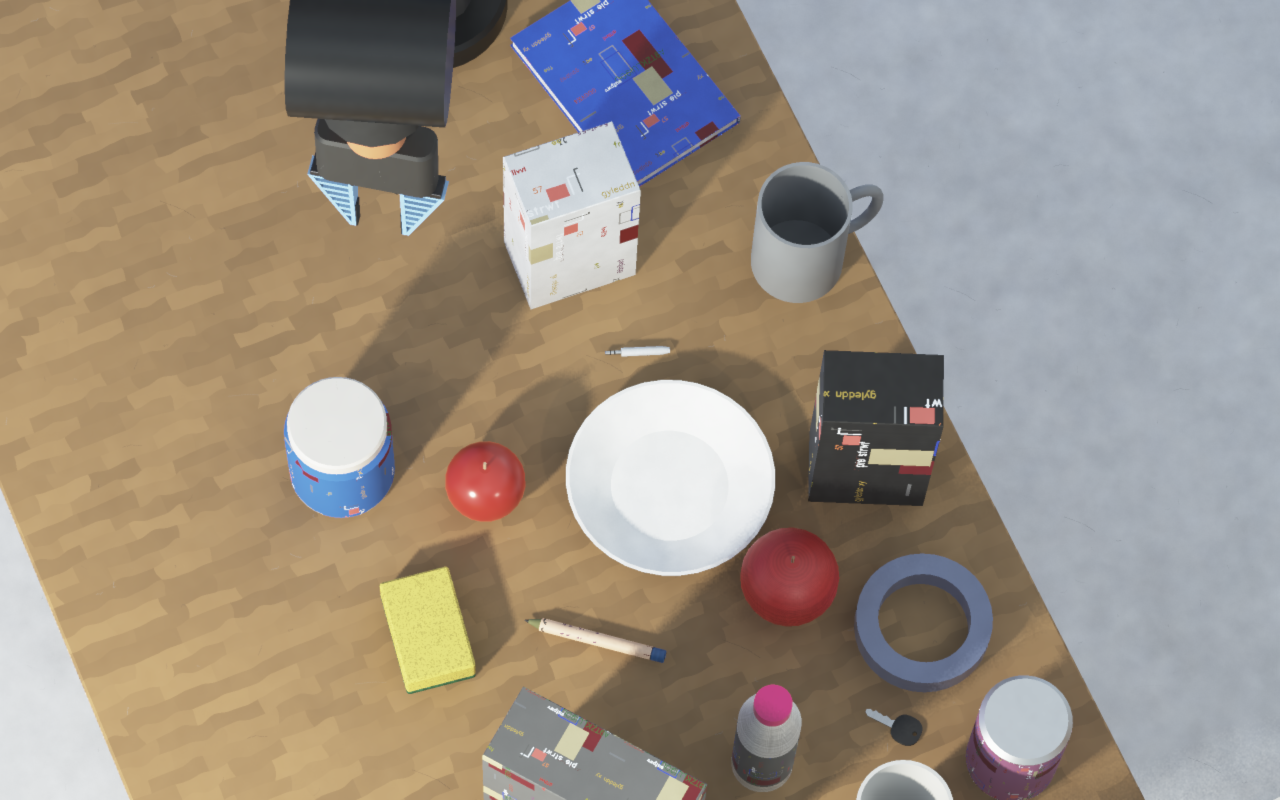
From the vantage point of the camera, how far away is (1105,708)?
3.963 meters

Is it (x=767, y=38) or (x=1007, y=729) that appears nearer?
(x=1007, y=729)

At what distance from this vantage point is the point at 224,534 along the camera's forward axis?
3.284m

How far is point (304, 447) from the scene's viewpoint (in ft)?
10.489

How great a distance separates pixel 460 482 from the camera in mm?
3249

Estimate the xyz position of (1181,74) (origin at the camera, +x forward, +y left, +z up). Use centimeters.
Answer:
(423.1, -57.5, 34.6)

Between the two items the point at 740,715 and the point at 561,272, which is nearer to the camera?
the point at 740,715

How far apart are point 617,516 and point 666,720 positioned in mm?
179

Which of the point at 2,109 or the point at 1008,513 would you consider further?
the point at 1008,513

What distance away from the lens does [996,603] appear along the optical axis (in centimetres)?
327.9

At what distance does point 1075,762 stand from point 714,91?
66.2cm

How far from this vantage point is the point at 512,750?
3013 mm

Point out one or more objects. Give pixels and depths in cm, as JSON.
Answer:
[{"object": "can", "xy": [1018, 738], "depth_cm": 312.0}, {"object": "box", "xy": [571, 214], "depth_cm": 321.8}]

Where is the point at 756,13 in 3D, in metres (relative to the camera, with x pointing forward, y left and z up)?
(4.246, -0.124, 0.412)

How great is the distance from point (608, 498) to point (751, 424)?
134 mm

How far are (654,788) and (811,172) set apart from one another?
587mm

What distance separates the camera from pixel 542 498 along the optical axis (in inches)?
130.05

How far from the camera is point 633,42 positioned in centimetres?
344.9
